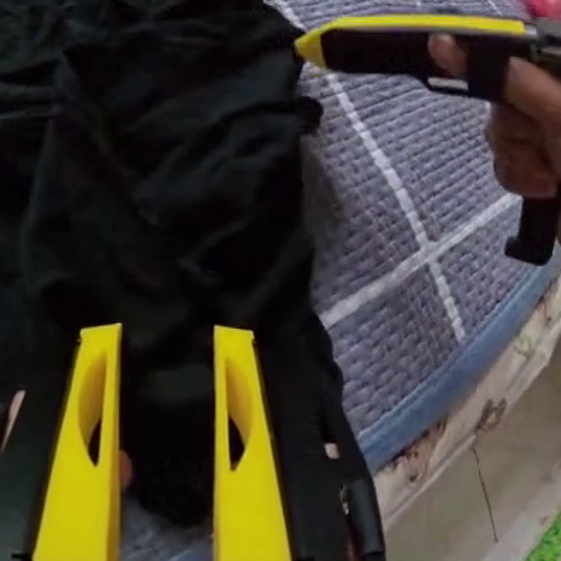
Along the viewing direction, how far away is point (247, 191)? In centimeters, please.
19.6
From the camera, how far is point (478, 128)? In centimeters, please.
34.7
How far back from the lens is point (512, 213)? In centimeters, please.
34.3
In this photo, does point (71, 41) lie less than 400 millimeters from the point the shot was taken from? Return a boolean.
true
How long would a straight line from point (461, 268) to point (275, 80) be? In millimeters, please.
187
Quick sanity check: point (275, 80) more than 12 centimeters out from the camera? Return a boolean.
true
